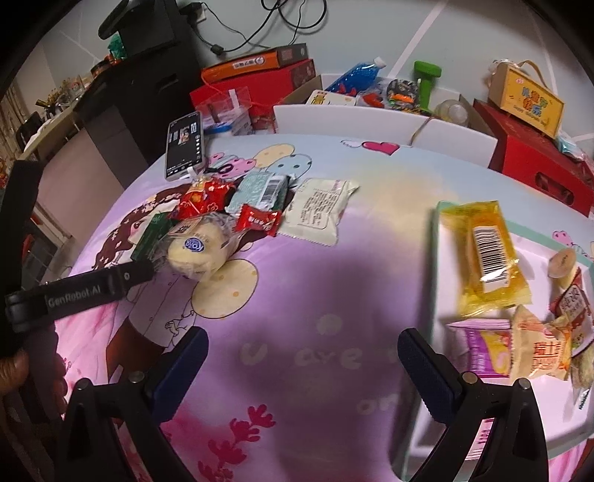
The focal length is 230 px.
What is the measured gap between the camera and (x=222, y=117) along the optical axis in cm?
44.6

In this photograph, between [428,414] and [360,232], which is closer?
[428,414]

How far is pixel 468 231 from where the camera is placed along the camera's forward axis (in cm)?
15.4

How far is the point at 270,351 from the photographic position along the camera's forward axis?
16.7cm

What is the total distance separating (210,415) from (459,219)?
27.5 cm

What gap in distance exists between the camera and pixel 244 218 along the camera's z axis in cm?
20.2

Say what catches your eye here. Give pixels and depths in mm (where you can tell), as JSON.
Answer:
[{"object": "yellow carry-box", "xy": [525, 98]}, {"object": "white bin", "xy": [371, 122], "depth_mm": 319}, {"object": "table", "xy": [297, 296], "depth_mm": 188}, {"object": "dark cabinet", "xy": [123, 96]}]

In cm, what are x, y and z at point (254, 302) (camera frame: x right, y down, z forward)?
(-3.9, 3.5, 19.0)

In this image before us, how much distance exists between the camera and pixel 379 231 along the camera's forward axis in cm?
21.2

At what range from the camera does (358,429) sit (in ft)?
0.409

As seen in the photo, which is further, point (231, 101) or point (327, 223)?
point (231, 101)

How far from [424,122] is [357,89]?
0.283 m

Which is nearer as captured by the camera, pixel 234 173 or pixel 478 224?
pixel 478 224

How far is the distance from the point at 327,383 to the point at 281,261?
114 millimetres

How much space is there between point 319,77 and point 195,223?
614 mm

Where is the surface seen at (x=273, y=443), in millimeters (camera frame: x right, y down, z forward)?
(-20, 132, 127)

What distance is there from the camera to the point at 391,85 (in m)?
0.413

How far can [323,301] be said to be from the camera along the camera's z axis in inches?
7.21
